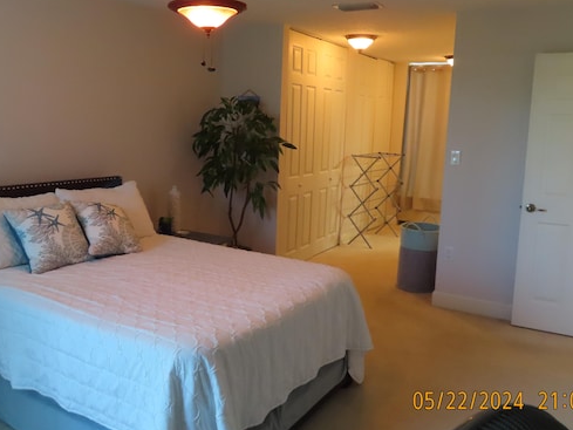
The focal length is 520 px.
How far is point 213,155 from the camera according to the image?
4324 mm

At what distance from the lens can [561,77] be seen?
11.3 ft

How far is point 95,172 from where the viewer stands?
3.62 meters

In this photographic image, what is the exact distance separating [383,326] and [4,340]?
7.96 ft

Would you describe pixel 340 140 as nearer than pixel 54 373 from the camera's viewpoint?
No

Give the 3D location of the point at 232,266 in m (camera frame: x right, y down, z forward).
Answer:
(-0.29, 0.28, 2.79)

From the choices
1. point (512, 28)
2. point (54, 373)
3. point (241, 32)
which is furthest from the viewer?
point (241, 32)

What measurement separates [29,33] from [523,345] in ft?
12.1

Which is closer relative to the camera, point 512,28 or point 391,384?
point 391,384

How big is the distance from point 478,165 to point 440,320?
117 centimetres

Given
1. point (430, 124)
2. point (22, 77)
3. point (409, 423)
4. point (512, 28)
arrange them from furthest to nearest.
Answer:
point (430, 124) > point (512, 28) > point (22, 77) > point (409, 423)

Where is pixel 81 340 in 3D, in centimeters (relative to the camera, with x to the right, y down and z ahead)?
(-79, 48, 197)

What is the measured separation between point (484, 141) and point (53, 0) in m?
3.10

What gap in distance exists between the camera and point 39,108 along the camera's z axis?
3.19 metres

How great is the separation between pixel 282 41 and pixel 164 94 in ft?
3.66

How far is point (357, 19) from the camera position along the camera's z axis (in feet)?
13.3

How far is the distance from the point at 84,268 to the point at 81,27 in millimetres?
1723

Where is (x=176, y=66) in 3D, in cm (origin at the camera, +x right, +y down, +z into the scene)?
(-91, -122, 419)

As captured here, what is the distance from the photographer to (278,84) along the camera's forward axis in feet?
14.7

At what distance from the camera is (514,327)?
3.77 meters

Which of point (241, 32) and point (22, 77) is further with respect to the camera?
point (241, 32)

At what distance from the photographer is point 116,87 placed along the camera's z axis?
3.68 metres

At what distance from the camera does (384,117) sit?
698 centimetres
